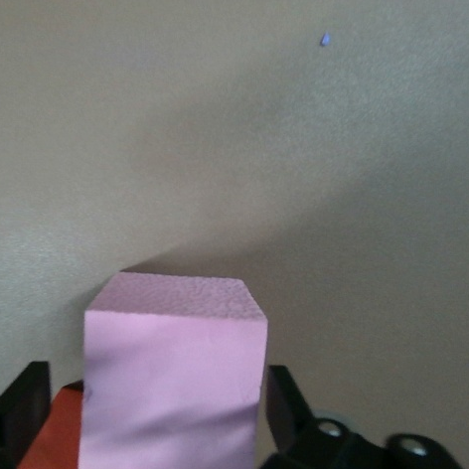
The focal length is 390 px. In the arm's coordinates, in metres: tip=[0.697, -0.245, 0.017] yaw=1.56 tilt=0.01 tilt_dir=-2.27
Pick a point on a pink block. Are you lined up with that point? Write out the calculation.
Pink block: pixel (176, 343)
Spot straight below the gripper: (158, 386)
Offset right in the image ≈ 0.009 m
Offset up in the image ≈ 0.032 m
Image right, in the arm's axes = (cos(yaw), sin(yaw)) = (cos(1.56), sin(1.56)) = (0.011, 1.000)
Image up, in the arm's axes = (-sin(yaw), cos(yaw)) = (-1.000, 0.011)
Move = offset right * image right + offset up * image up = 0.009 * (0.011, 1.000) + 0.032 * (-1.000, 0.011) = (-0.032, 0.009) m
Target = tip + move = (0.697, -0.245) + (-0.032, 0.009) = (0.665, -0.236) m
Length of the move = sqrt((-0.032)^2 + 0.009^2) = 0.033 m
Lined up (within 0.02 m)? 0.033 >= 0.02, so no
